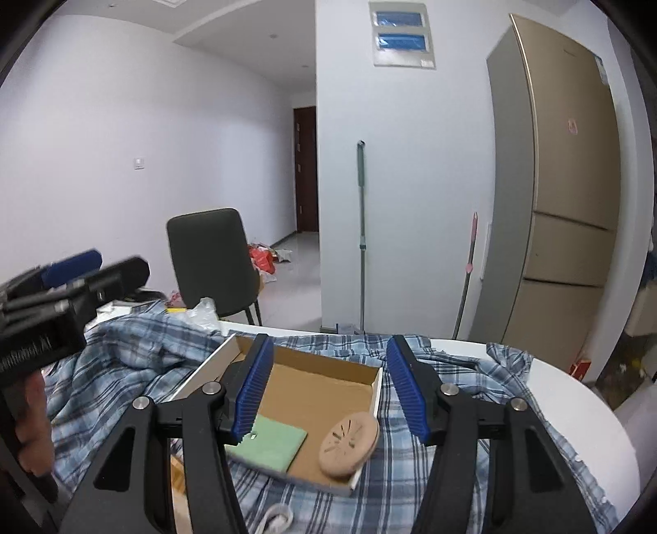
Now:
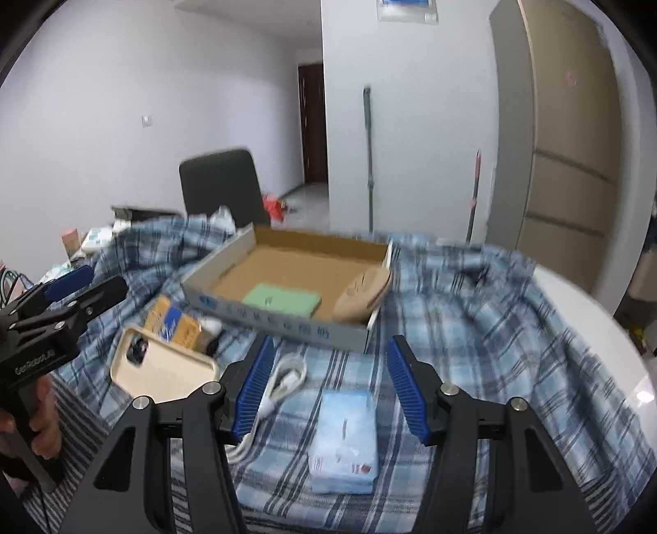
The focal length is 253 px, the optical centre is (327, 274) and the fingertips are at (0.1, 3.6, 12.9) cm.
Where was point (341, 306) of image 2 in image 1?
[326, 453]
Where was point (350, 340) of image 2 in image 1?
[334, 490]
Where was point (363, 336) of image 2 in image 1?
[346, 490]
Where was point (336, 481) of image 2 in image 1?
out of view
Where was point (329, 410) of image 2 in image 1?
out of view
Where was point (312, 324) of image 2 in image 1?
[297, 478]
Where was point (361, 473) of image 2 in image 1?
out of view
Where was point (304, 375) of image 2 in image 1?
[291, 519]
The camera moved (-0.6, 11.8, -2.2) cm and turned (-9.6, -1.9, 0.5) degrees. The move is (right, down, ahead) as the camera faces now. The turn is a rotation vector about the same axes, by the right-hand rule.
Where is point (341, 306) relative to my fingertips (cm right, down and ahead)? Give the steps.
Match in image 1: (326, 453)
Lens distortion: too large to triangulate
Depth ≈ 27.3 cm
Right of the camera = (x - centre x) × depth / focal length = (341 - 327) × 27.3 / 253 = 1.5 cm
Down from the camera = (y - centre y) × depth / focal length = (306 - 274) × 27.3 / 253 = 3.5 cm
Offset = (right, down, depth) - fingertips = (1.5, 3.5, 27.3) - (0.1, 3.6, 12.9) = (1.4, -0.1, 14.4) cm
Would closing now pinch that exact spot? no
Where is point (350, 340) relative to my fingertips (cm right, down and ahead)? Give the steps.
Match in image 1: (334, 490)
Lens distortion: too large to triangulate
Depth ≈ 23.8 cm
Right of the camera = (x - centre x) × depth / focal length = (350 - 327) × 23.8 / 253 = 2.2 cm
Down from the camera = (y - centre y) × depth / focal length = (340 - 274) × 23.8 / 253 = 6.2 cm
Offset = (right, down, depth) - fingertips = (2.2, 6.2, 23.8) - (0.1, 3.6, 12.9) = (2.1, 2.6, 10.9) cm
Would closing now pinch that exact spot? no
